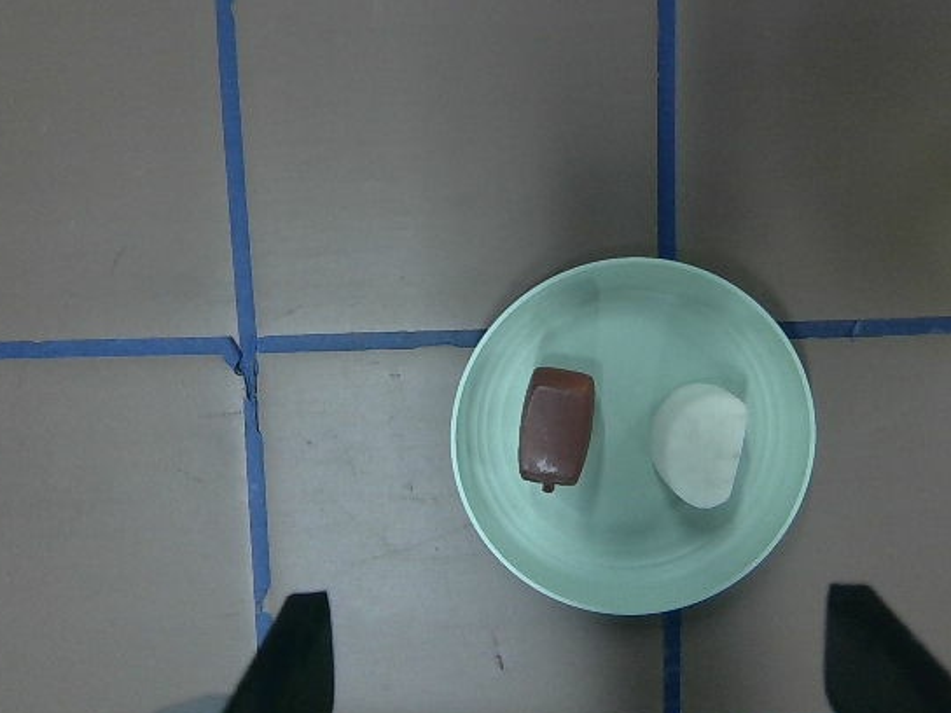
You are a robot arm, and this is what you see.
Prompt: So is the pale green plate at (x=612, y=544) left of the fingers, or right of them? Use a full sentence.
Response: In the photo, the pale green plate at (x=612, y=544) is found to the right of the gripper.

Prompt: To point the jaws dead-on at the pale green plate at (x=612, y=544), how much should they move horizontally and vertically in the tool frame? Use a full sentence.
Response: The in-plane displacement from the gripper axis to the pale green plate at (x=612, y=544) amounts to 0.044 metres right and 0.106 metres down.

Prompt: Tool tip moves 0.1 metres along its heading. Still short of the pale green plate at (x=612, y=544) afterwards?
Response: Yes.

